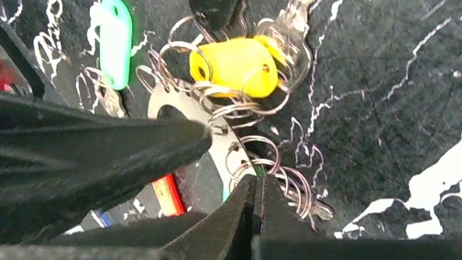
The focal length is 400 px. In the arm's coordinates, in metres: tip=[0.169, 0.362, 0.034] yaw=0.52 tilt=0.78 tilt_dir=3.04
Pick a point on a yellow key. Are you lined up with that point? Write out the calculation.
Yellow key: at (240, 60)
Going straight down, the gripper lands at: (285, 163)
Gap right in the image ≈ -0.017 m
Gap up in the image ≈ 0.041 m
Image right, in the arm's axes = (cos(yaw), sin(yaw)) = (cos(0.52), sin(0.52)) = (0.868, 0.497)
Image up, in the arm's axes = (-sin(yaw), cos(yaw)) = (-0.497, 0.868)
Move = gap right × image right + gap up × image up = -0.017 × (0.868, 0.497) + 0.041 × (-0.497, 0.868) = (-0.035, 0.027) m
Goal = tip + move = (0.169, 0.362) + (-0.035, 0.027) = (0.134, 0.389) m
Distance to move = √((-0.035)² + 0.027²) = 0.044 m
Lined up (within 0.02 m)? 0.044 ≥ 0.02, so no
